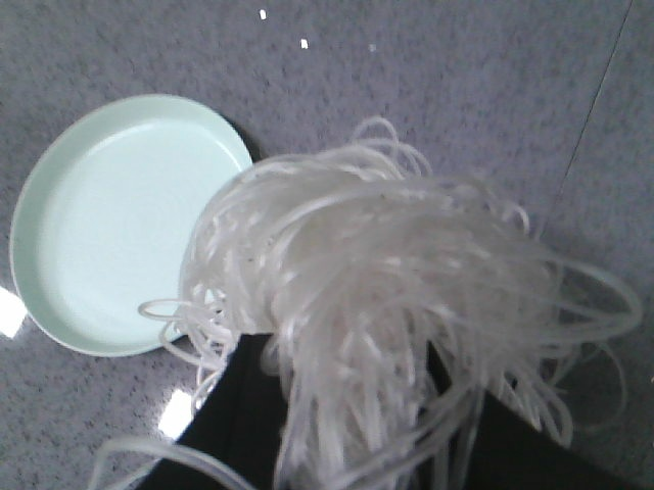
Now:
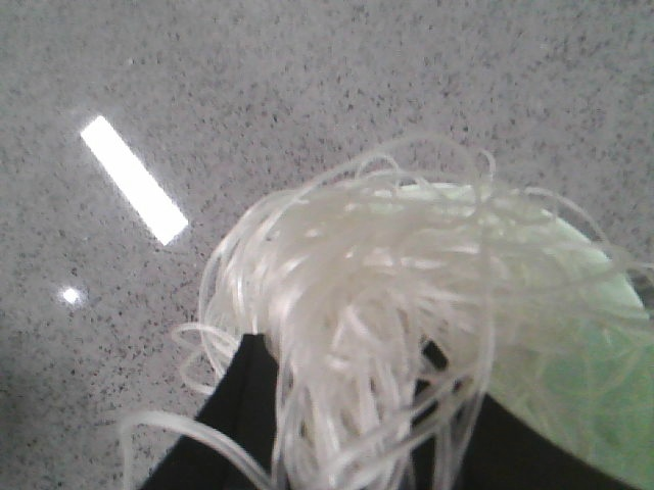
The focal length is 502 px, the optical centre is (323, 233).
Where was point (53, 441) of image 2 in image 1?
out of view
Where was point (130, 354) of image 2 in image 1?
out of view
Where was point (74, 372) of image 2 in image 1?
out of view
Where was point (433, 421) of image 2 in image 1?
on the gripper
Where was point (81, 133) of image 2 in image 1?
out of view
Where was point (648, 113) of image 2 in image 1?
[231, 32]
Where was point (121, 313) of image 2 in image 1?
out of view
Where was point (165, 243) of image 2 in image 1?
out of view
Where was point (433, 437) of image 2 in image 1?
on the gripper
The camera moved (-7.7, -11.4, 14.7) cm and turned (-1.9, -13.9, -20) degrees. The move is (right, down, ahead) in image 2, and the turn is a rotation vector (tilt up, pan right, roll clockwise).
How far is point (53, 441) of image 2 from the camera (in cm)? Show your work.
In image 1: out of view, so can't triangulate
Depth ≈ 28.3 cm
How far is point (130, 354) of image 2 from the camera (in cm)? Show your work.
In image 1: out of view, so can't triangulate
Depth ≈ 28.9 cm
